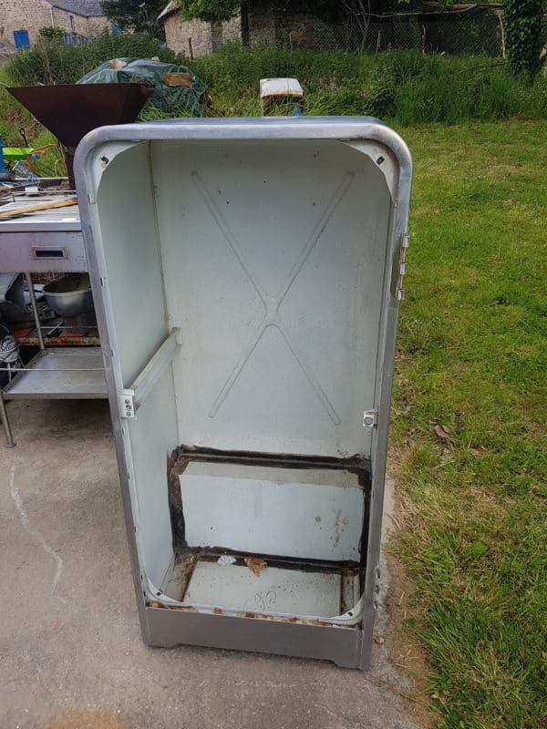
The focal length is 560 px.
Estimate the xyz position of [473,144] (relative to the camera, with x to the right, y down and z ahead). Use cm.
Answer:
(298, -328, 841)

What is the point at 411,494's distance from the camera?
112 inches

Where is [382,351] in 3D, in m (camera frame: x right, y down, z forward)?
(0.31, -0.04, 1.62)

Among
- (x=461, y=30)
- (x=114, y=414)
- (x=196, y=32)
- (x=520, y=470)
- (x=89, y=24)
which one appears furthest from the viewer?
(x=89, y=24)

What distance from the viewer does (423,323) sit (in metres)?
4.37

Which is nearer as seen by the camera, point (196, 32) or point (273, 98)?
point (273, 98)

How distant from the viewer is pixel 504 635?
6.68ft

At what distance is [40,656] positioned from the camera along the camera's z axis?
6.83 ft

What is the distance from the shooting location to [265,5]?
16.7 m

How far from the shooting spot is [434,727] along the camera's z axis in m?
1.82

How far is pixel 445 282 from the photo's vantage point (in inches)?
193

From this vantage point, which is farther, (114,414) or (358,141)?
(114,414)

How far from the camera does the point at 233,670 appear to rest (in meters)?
2.01

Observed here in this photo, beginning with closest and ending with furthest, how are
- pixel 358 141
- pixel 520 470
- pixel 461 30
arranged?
pixel 358 141 → pixel 520 470 → pixel 461 30

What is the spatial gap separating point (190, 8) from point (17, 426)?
17601mm

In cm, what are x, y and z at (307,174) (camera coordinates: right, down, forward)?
(12, -69, 204)

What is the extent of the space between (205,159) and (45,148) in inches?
239

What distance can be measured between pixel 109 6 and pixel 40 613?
3785 cm

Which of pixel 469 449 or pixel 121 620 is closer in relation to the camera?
pixel 121 620

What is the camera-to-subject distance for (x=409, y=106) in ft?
31.2

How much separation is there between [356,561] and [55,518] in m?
1.49

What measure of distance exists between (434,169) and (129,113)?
17.8ft

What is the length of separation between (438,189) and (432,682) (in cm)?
606
